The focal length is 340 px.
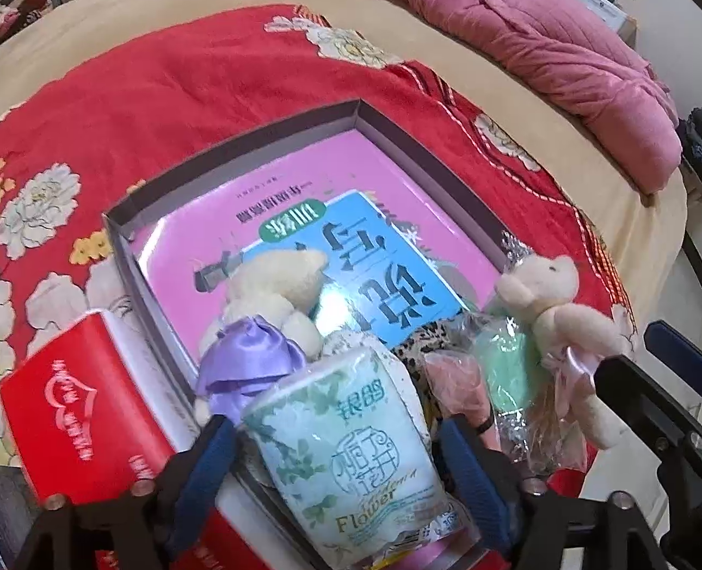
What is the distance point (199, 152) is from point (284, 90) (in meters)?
0.135

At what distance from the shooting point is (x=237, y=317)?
150 millimetres

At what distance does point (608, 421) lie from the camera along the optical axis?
0.105 meters

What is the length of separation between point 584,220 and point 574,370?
0.798 feet

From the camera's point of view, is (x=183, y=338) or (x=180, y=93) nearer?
(x=183, y=338)

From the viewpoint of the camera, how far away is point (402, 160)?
268 mm

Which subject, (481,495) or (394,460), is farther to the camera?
(394,460)

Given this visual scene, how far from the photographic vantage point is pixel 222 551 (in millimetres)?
77

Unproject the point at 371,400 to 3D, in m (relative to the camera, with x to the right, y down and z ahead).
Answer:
(0.007, 0.039, 0.109)

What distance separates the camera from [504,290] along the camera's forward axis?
145 millimetres

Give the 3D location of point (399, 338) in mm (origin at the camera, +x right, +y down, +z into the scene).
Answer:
(30, 33, 204)

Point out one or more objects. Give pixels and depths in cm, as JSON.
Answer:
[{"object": "tissue pack", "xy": [360, 450], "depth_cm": 10.3}, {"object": "red box", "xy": [89, 401], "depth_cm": 8.8}, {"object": "gray tray", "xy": [235, 150], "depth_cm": 22.8}, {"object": "purple-bow bear", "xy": [263, 324], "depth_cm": 14.1}]

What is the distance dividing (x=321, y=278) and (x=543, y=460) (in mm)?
164

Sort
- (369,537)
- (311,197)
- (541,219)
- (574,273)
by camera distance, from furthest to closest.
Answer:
(541,219), (311,197), (574,273), (369,537)

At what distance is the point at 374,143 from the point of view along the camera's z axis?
0.278 m

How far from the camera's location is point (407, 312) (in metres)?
0.213

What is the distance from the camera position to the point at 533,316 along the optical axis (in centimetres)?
13.6

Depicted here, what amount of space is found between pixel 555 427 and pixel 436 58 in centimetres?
50.7
